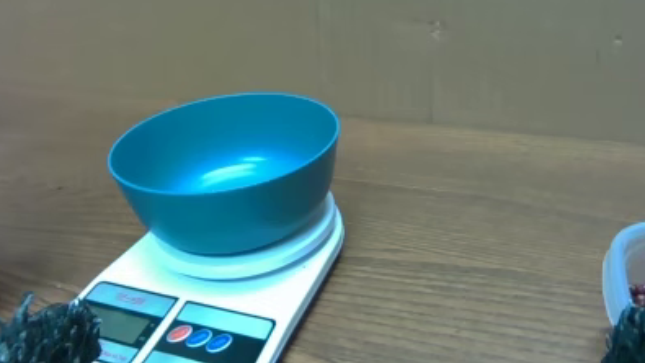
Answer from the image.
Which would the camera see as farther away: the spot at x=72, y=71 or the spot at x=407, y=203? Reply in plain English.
The spot at x=72, y=71, by depth.
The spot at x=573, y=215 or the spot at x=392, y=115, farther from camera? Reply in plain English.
The spot at x=392, y=115 is further away.
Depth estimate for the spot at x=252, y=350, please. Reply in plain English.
Estimated at 12.8 inches.
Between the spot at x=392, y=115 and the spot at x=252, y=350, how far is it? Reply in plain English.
My estimate is 15.8 inches.
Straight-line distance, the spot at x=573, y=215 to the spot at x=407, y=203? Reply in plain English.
Estimated: 5.7 inches.
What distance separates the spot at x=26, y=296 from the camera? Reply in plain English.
Somewhere near 16.4 inches.
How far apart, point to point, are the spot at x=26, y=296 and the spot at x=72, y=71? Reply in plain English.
The distance is about 21.3 inches.
